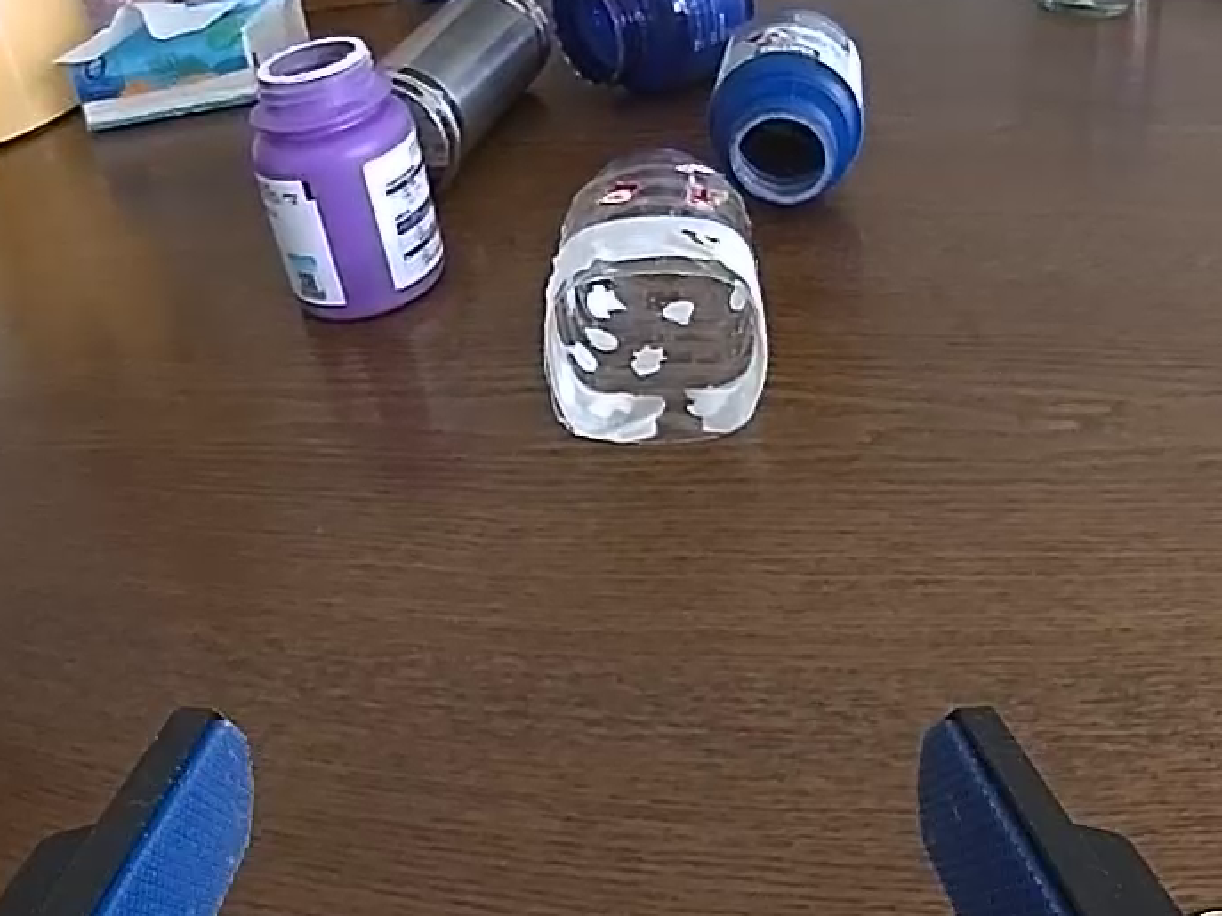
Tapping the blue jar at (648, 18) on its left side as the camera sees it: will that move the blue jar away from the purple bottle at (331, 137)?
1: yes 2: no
1
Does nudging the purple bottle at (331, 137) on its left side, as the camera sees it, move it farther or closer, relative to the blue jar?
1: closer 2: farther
1
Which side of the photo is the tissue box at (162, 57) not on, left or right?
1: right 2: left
1
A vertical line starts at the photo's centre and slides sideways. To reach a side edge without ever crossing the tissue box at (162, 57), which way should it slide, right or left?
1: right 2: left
1
